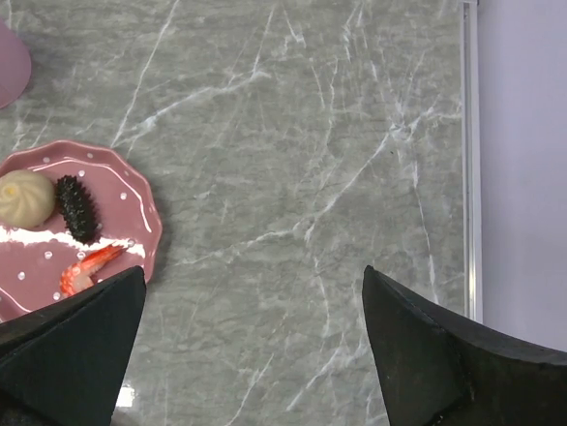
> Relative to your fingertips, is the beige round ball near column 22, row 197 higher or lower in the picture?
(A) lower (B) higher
(B)
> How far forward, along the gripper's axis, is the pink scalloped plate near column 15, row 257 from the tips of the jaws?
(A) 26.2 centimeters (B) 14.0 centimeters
(B)
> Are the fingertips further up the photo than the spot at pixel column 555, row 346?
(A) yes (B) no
(A)
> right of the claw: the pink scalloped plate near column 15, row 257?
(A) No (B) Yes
(A)
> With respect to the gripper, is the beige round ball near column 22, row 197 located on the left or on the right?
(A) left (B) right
(A)
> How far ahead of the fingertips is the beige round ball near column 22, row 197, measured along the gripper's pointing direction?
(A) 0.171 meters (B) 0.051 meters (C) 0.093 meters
(A)
